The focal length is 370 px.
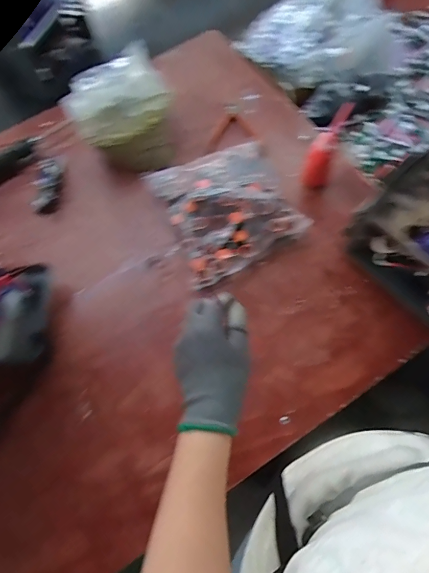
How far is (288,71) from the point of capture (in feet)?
2.671

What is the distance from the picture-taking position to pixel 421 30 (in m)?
0.900

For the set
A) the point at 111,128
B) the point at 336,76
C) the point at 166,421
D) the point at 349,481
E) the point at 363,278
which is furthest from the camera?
the point at 336,76

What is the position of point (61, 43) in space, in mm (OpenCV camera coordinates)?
(-362, -574, 865)

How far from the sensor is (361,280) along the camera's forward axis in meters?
0.573

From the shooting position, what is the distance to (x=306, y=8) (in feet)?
2.638

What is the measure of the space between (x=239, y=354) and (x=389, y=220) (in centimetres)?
27.8

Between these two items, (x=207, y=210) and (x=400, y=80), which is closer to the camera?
(x=207, y=210)

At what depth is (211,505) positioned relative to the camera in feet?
0.983

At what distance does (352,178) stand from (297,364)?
344mm

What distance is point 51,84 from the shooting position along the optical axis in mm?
812

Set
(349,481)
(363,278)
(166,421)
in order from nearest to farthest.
(349,481) < (166,421) < (363,278)

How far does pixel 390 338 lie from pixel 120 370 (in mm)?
404

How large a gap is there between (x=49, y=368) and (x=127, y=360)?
0.112m

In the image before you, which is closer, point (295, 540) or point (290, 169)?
point (295, 540)

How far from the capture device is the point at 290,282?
1.912ft

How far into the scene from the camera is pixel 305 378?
1.744 ft

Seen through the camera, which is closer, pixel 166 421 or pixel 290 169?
pixel 166 421

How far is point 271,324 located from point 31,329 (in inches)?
13.91

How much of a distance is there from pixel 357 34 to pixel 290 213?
52.9cm

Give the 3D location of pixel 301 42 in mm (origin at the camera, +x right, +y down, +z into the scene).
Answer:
(187, -526, 788)

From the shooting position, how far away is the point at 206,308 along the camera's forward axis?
0.381 meters

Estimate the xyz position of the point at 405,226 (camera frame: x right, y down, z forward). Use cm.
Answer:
(24.3, -7.6, 46.5)
